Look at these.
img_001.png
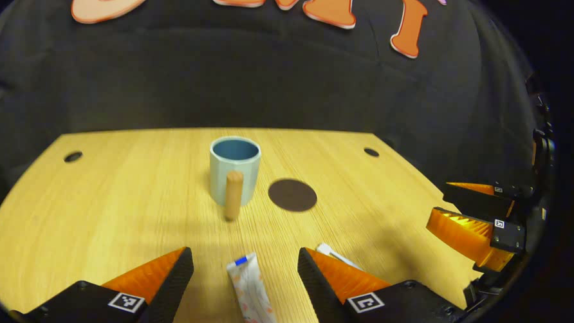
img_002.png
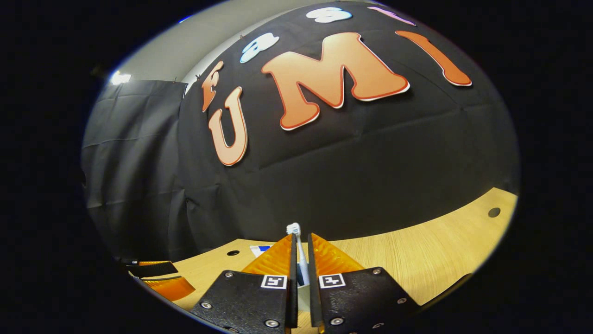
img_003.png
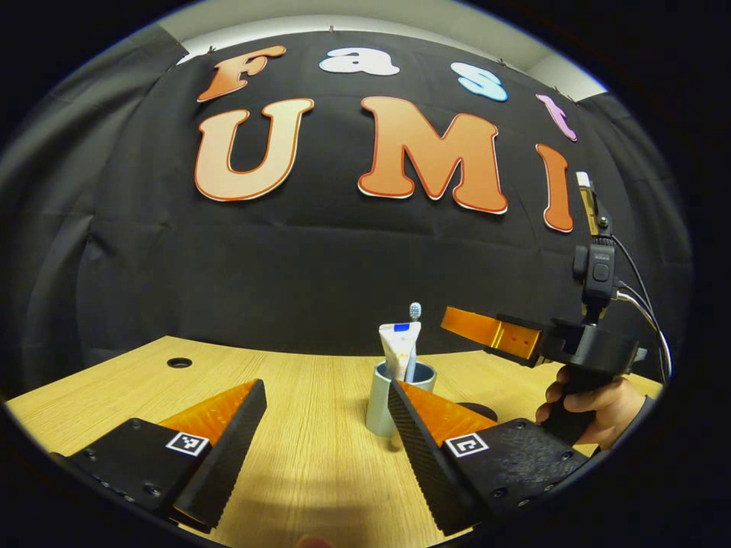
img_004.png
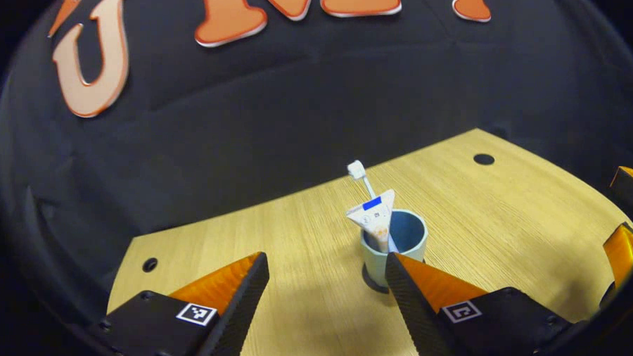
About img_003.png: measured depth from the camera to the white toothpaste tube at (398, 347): 10.3 inches
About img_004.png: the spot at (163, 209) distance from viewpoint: 14.9 inches
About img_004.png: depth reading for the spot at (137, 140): 10.9 inches
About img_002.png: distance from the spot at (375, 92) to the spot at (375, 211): 12.7 inches
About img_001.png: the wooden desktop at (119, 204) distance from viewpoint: 10.7 inches
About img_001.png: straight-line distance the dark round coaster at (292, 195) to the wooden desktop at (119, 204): 13.1 inches
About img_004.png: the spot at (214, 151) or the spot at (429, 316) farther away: The spot at (214, 151)
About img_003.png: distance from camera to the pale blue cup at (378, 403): 11.2 inches
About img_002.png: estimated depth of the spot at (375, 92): 9.9 inches
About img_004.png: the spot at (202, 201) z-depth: 15.1 inches
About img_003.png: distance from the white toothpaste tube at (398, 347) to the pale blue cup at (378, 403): 4.2 inches
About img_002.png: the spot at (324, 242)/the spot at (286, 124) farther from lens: The spot at (286, 124)
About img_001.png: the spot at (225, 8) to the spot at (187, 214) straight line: 20.9 inches
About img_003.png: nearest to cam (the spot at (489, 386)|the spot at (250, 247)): The spot at (489, 386)
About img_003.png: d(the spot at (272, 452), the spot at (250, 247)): 18.2 inches
